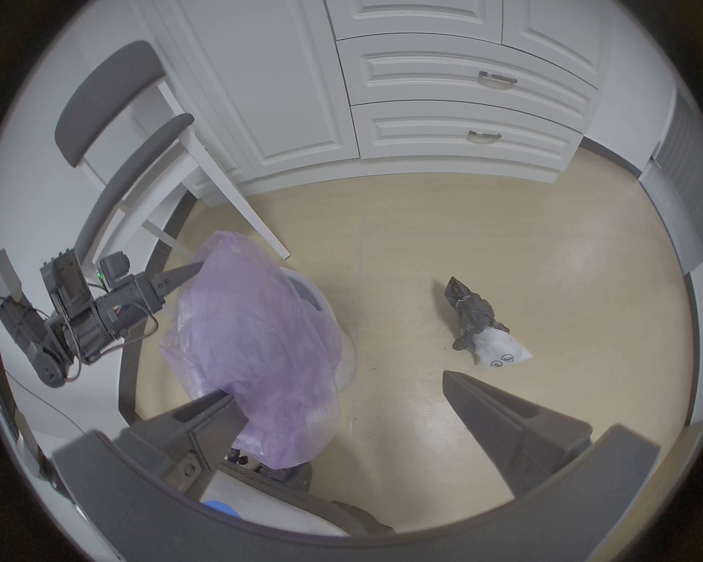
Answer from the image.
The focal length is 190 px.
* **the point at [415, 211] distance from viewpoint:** 53.8cm
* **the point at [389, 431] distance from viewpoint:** 32.7cm
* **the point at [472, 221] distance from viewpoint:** 48.7cm
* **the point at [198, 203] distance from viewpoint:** 87.1cm
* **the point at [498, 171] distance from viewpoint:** 51.7cm
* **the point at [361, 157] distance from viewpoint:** 56.0cm
